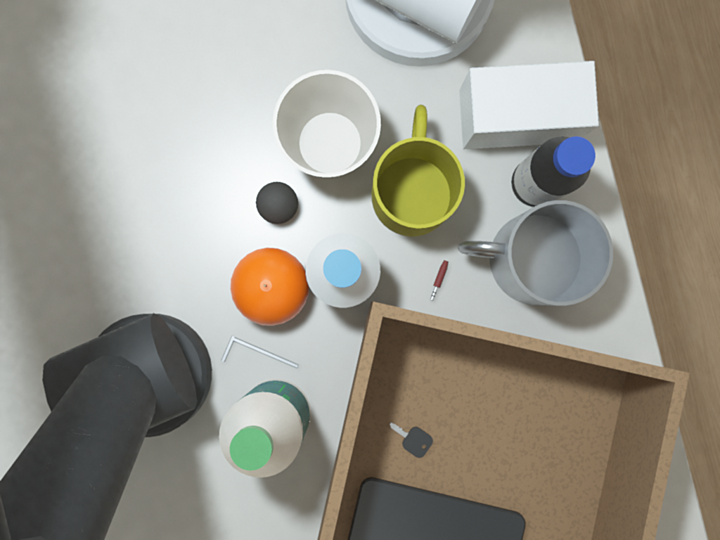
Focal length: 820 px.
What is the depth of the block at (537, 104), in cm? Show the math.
Physical size ≈ 11.9 cm
Edges: (461, 109), (596, 101)
Size in the image = √((596 - 461)² + (109 - 101)²) = 135 px
Depth = focal length × physical size / size in the image = 820 × 11.9 / 135 = 72.3 cm
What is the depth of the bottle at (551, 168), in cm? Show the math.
Physical size ≈ 4.5 cm
Edges: (538, 148), (569, 193)
Size in the image = √((569 - 538)² + (193 - 148)²) = 55 px
Depth = focal length × physical size / size in the image = 820 × 4.5 / 55 = 67.1 cm
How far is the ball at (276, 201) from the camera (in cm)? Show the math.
Physical size ≈ 3.9 cm
Edges: (261, 187), (292, 217)
Size in the image = √((292 - 261)² + (217 - 187)²) = 43 px
Depth = focal length × physical size / size in the image = 820 × 3.9 / 43 = 74.4 cm
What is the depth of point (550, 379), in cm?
77.5
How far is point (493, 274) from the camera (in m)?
0.78
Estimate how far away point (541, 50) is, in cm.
79.1
